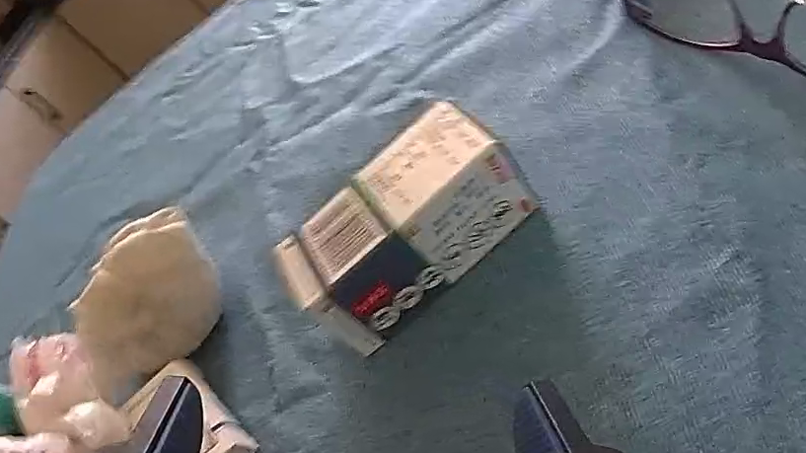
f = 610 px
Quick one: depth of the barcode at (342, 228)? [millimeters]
189 millimeters

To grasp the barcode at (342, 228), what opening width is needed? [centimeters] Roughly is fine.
2 centimeters

